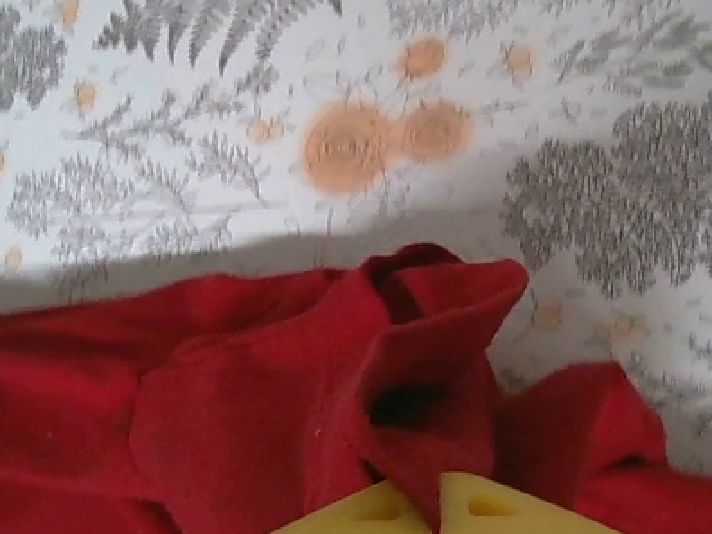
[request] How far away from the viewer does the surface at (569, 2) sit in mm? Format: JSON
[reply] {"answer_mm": 311}
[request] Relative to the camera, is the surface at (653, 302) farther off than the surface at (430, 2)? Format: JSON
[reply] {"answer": false}
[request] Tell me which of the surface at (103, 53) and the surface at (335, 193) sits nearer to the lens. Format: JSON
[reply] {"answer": "surface at (335, 193)"}
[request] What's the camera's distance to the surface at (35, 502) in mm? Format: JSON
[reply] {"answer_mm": 323}
